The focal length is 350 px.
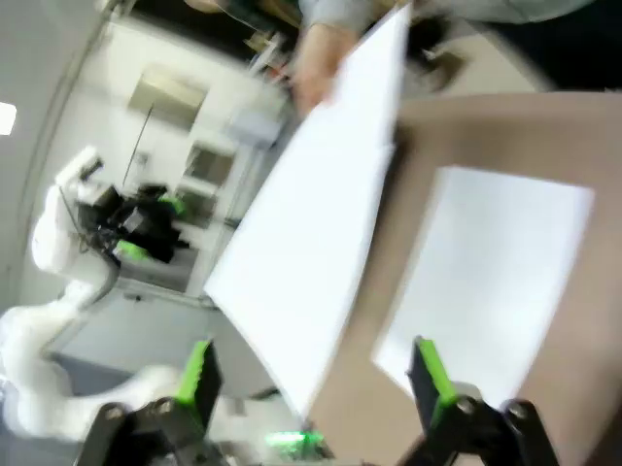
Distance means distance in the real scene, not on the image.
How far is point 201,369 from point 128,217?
1.414 feet

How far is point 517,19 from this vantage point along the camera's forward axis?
14.92 inches

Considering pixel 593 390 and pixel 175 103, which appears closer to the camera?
pixel 593 390

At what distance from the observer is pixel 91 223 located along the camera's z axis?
467 mm

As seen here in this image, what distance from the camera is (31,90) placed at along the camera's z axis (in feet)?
7.51

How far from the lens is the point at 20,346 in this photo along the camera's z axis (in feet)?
1.68

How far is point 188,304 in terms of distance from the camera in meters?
4.30

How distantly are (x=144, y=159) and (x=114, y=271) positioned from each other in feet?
11.78

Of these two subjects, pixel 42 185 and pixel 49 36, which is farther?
pixel 42 185

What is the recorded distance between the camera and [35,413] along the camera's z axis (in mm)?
511

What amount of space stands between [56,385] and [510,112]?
1.00 meters

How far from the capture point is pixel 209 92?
375.4 cm

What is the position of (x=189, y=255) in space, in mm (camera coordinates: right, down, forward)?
(-1557, 164, 4224)

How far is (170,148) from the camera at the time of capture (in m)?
3.76

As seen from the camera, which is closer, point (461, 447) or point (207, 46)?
point (461, 447)

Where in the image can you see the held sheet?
(311, 252)

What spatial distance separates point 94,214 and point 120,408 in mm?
465

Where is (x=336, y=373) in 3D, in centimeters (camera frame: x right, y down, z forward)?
(3.9, 21.4, 54.6)
